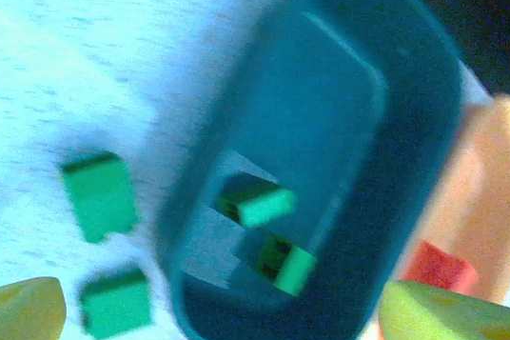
[request] If x runs from the photo's left edge rightward, is the green brick located at (98,185)'s x minus the green lego located at (286,264)'s x negative?
[a] yes
[b] no
[reply] [a] yes
[request] Suppose the frame were flipped horizontally; would the green lego located at (286,264) then be leftward of the green brick located at (98,185)?
[a] no
[b] yes
[reply] [b] yes
